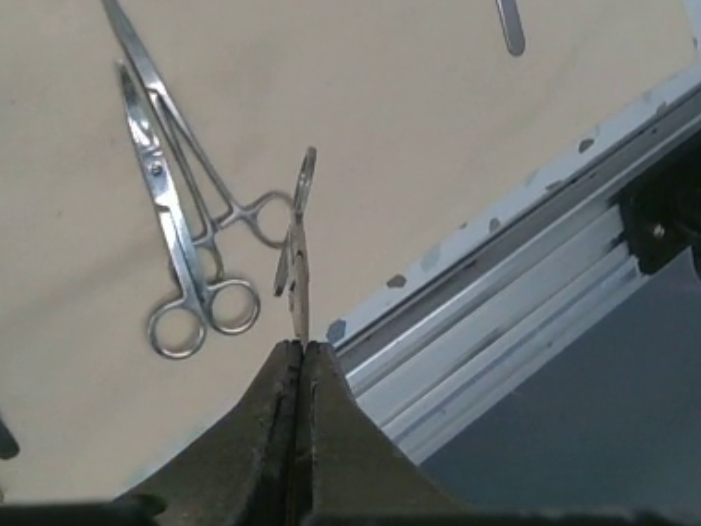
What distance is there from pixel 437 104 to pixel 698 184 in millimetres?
219

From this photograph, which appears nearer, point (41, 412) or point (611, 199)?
point (41, 412)

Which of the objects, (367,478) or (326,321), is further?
(326,321)

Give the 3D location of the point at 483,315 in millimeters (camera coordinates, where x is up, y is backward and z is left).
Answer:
(-31, -438, -80)

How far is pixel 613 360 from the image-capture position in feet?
1.689

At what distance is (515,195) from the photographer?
16.57 inches

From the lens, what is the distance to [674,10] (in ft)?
1.430

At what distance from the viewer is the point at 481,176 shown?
0.402 meters

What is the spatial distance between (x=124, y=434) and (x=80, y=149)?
13.8cm

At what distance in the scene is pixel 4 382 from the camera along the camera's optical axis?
1.012 ft

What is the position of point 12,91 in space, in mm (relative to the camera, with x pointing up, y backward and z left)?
(66, -273, 131)

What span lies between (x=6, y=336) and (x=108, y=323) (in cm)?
4.2

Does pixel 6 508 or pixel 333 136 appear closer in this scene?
pixel 6 508

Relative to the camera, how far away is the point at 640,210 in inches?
18.34

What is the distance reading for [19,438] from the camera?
0.320 meters

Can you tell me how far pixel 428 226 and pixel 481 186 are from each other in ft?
0.131

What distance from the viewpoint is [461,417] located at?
45.6 cm
